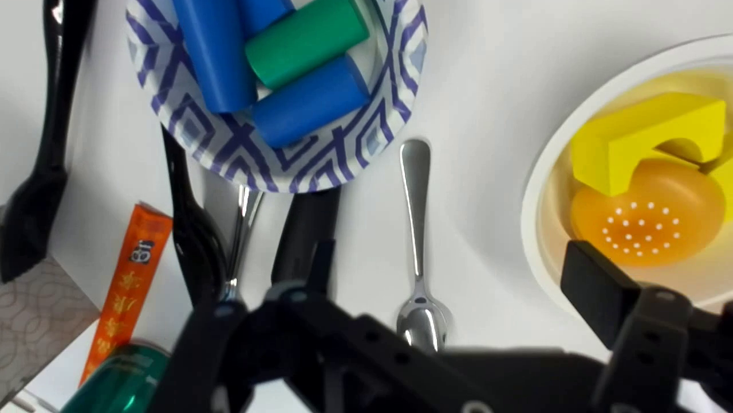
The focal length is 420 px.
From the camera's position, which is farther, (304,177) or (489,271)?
(489,271)

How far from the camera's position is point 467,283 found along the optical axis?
308 millimetres

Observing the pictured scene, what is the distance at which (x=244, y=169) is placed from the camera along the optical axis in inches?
8.64

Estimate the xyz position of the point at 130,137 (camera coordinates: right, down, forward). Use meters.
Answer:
(-0.159, -0.047, 0.279)

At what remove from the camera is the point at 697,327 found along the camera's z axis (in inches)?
4.38

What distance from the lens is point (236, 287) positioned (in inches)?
12.46

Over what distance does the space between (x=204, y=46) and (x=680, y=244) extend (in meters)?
0.276

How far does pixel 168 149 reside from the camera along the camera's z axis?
0.871ft

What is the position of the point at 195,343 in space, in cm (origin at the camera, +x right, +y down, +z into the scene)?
(-4.0, 3.1, 9.5)

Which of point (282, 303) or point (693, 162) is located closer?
point (282, 303)

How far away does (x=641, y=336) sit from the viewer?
0.092 metres

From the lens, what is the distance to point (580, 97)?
24.4cm

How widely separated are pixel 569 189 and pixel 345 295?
0.173 m

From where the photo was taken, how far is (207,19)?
0.671ft

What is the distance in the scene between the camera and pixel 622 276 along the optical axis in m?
0.129

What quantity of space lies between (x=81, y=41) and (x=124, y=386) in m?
0.242

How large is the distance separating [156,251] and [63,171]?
0.080m

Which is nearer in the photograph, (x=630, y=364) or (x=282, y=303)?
(x=630, y=364)

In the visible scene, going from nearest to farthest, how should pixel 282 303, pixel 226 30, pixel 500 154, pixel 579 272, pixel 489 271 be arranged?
1. pixel 282 303
2. pixel 579 272
3. pixel 226 30
4. pixel 500 154
5. pixel 489 271

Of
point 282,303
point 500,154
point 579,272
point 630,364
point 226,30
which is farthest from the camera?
point 500,154

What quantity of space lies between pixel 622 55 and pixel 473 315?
19.7cm

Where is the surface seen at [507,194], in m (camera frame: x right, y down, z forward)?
(0.089, -0.009, 0.274)

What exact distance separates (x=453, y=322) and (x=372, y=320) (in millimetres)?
243
